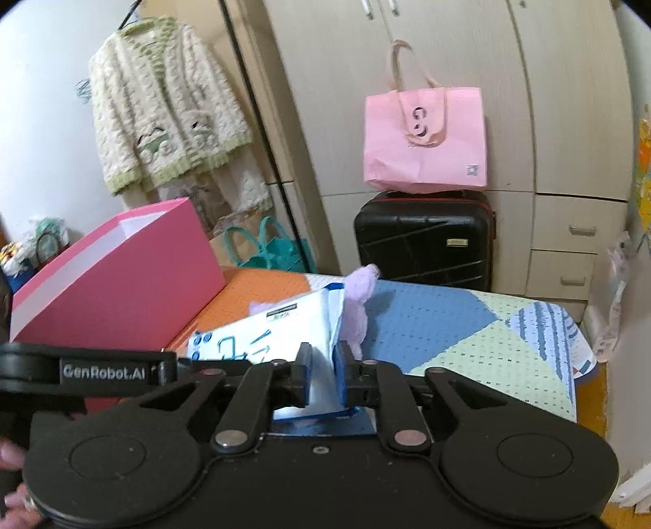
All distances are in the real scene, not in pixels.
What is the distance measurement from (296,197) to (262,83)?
1.618 ft

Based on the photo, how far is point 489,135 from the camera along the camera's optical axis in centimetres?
65.4

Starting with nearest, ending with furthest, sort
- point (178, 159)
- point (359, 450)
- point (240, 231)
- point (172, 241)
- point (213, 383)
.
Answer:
point (359, 450)
point (213, 383)
point (172, 241)
point (178, 159)
point (240, 231)

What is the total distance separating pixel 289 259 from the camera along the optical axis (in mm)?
1051

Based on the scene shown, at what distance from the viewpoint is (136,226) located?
14.25 inches

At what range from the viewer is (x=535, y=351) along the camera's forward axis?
0.538 feet

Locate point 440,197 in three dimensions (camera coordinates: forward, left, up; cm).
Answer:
(70.8, -30.6, 21.7)

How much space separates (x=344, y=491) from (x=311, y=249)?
121.5cm

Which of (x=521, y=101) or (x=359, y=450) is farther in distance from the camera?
(x=521, y=101)

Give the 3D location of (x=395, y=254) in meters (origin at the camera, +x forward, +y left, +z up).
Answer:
(0.752, -0.191, 0.072)

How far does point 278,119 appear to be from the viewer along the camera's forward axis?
40.58 inches

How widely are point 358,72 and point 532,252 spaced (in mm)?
753

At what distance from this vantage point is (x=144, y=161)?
810mm

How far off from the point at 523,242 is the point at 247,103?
108.1 centimetres

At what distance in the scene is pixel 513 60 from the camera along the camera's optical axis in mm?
492

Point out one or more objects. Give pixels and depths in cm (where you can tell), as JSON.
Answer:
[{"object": "cardigan", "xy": [162, 110], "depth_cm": 79.1}, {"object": "wardrobe", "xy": [569, 162]}, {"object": "teal bag", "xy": [272, 248]}]

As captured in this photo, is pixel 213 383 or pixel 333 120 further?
pixel 333 120

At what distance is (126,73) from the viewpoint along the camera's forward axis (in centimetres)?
66.3
